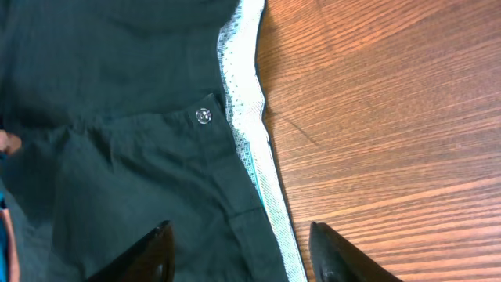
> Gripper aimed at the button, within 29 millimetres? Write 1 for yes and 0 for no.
0
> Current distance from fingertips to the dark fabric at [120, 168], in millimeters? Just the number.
257
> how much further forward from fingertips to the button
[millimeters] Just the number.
169
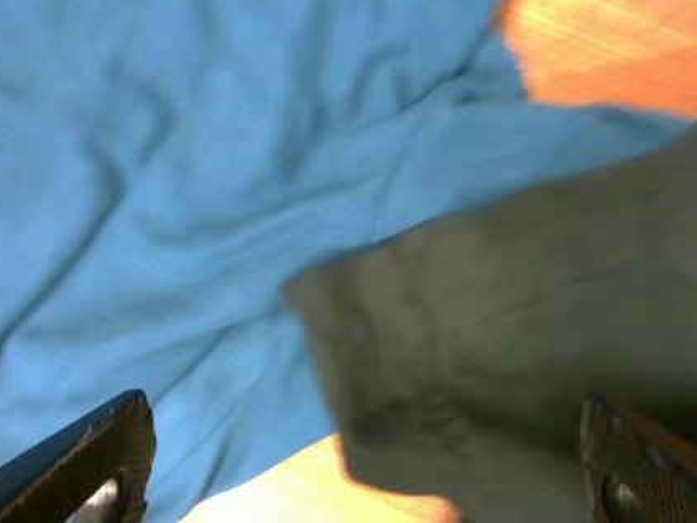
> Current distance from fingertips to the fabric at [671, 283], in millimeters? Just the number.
186
